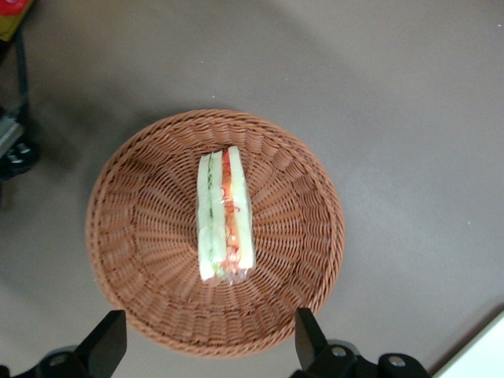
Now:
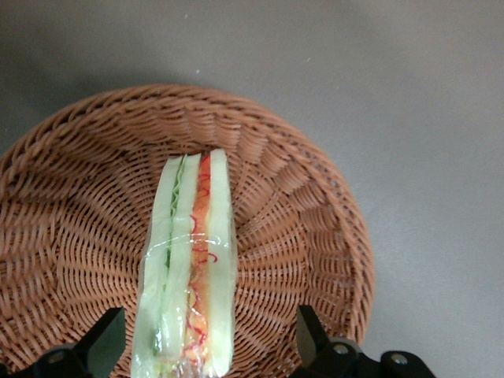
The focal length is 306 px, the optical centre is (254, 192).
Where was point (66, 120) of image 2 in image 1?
[140, 139]
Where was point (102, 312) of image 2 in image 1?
[168, 265]
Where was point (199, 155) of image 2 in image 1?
[221, 151]
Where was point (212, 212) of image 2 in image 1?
[233, 184]
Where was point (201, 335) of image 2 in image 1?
[235, 248]
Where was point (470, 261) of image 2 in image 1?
[421, 205]
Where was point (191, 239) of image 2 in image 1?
[223, 200]
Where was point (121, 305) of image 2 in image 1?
[180, 258]
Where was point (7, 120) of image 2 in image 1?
[95, 144]
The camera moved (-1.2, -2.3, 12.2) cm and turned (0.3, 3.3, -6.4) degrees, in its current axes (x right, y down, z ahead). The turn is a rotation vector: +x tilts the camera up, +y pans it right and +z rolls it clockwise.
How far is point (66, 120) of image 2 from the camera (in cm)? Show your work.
Same point in image 1: (140, 139)
Lens distortion: small
With the camera's turn undone = (140, 139) rotated by (-0.3, -3.3, 6.4) degrees = (126, 126)
Parallax in x = 126 - 66 = 60 px
Pixels from centre = 126 - 254 = -128 px
Depth = (focal length * move right - pixels from centre * move ahead) / parallax = (306 * (-1.2) - (-128) * 12.2) / 60 = (-367.2 - (-1561.6)) / 60 = 1194.4 / 60 = 19.9 cm
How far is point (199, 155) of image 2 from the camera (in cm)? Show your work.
Same point in image 1: (221, 151)
Lens distortion: small
With the camera's turn undone = (221, 151) rotated by (-0.3, -3.3, 6.4) degrees = (208, 148)
Parallax in x = 208 - 199 = 9 px, too small to triangulate
Depth by eye ≈ 22.8 cm
